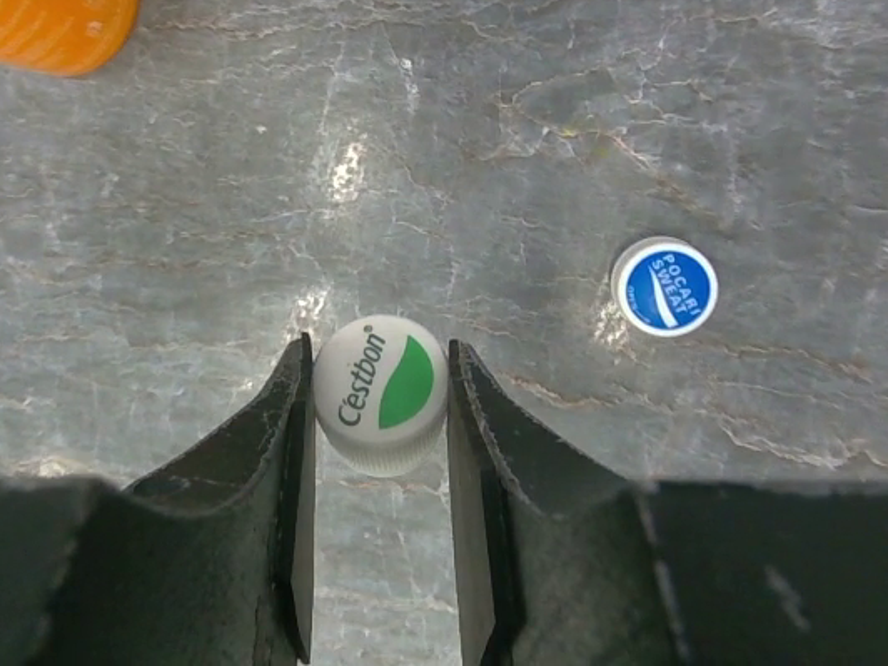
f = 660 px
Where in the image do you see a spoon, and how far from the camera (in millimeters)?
Not in the image

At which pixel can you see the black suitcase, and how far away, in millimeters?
No black suitcase in this image

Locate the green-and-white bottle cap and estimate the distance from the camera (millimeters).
<381, 393>, 136 mm

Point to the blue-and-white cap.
<665, 286>

